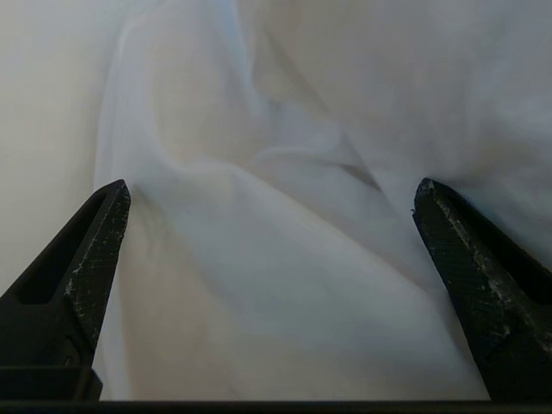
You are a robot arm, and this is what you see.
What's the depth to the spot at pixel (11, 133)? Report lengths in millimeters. approx. 153mm
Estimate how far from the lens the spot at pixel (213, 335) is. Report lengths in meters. approx. 0.125m
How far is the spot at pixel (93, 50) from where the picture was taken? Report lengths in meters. approx. 0.177m
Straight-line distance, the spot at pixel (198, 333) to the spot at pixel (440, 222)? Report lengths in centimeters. approx. 8.4cm
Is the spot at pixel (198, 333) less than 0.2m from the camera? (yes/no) yes
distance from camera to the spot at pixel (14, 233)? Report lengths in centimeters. approx. 14.3cm
